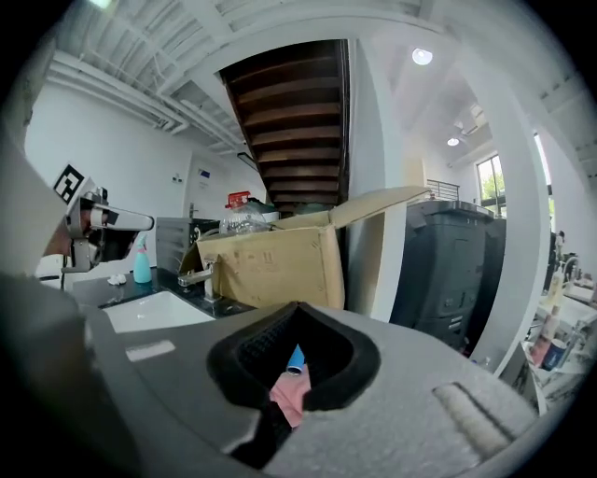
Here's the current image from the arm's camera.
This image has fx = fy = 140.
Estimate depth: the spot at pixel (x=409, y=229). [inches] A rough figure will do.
24 inches
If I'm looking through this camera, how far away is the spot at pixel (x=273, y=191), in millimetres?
2341 millimetres
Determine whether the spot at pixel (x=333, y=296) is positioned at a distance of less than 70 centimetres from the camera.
yes
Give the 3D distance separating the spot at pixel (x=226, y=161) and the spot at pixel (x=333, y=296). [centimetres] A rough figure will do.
336 centimetres
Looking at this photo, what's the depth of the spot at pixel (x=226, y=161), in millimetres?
2664 millimetres
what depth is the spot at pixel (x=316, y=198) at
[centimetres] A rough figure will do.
230 centimetres
